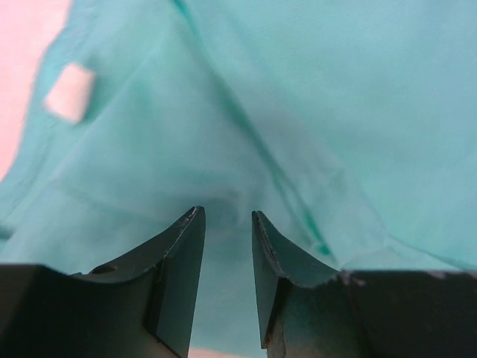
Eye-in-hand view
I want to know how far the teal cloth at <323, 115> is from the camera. 0.16 m
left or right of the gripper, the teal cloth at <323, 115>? right
